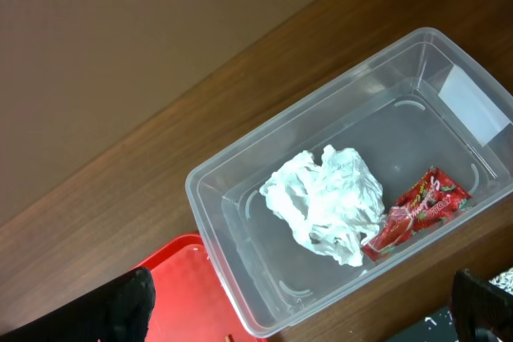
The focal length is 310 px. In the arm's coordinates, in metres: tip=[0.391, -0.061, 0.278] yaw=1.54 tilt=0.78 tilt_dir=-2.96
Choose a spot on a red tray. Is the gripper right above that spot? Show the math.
Red tray: at (193, 313)
Where the gripper would land: (350, 277)
Error right in the picture ≈ -0.199 m
Error up in the picture ≈ -0.046 m
Picture right, in the arm's axes = (cos(yaw), sin(yaw)) = (cos(1.54), sin(1.54)) = (0.031, 1.000)
Picture up, in the arm's axes = (-sin(yaw), cos(yaw)) = (-1.000, 0.031)
Move = error right × picture right + error up × picture up = -0.199 × (0.031, 1.000) + (-0.046) × (-1.000, 0.031) = (0.040, -0.200) m
New position = tip + move = (0.391, -0.061) + (0.040, -0.200) = (0.431, -0.261) m
Length of the move = √(0.040² + (-0.200)²) = 0.204 m
Lined up (within 0.02 m)? 0.204 ≥ 0.02, so no
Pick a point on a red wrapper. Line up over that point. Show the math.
Red wrapper: at (429, 204)
Where the gripper would land: (350, 277)
Error right in the picture ≈ 0.095 m
Error up in the picture ≈ 0.080 m
Picture right, in the arm's axes = (cos(yaw), sin(yaw)) = (cos(1.54), sin(1.54)) = (0.031, 1.000)
Picture up, in the arm's axes = (-sin(yaw), cos(yaw)) = (-1.000, 0.031)
Move = error right × picture right + error up × picture up = 0.095 × (0.031, 1.000) + 0.080 × (-1.000, 0.031) = (-0.077, 0.097) m
New position = tip + move = (0.391, -0.061) + (-0.077, 0.097) = (0.314, 0.036) m
Length of the move = √((-0.077)² + 0.097²) = 0.124 m
Lined up before the move (within 0.02 m)? 0.124 ≥ 0.02, so no
